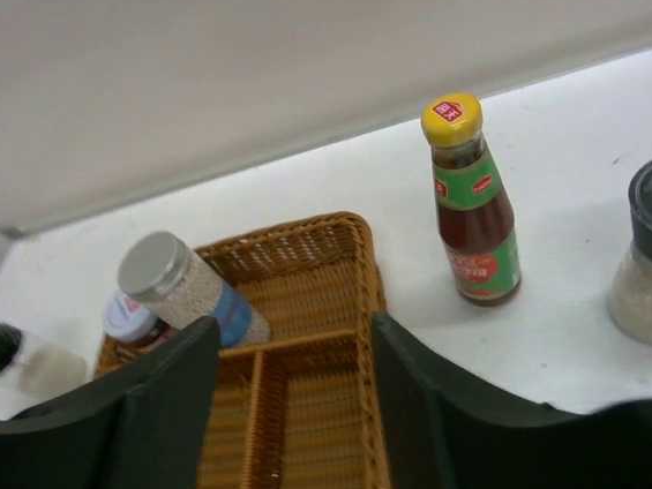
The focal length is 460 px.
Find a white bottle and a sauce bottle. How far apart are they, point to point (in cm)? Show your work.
White bottle: at (10, 359), depth ≈ 46.8 cm
Sauce bottle: at (474, 209), depth ≈ 28.6 cm
Gap across the image ≈ 43.6 cm
Depth gap = 46.8 - 28.6 = 18.2 cm
Distance = √(gap across the image² + depth gap²) = √(43.6² + 18.2²) = 47.2 cm
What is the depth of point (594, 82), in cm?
46.4
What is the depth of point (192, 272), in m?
0.350
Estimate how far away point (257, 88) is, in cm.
56.7
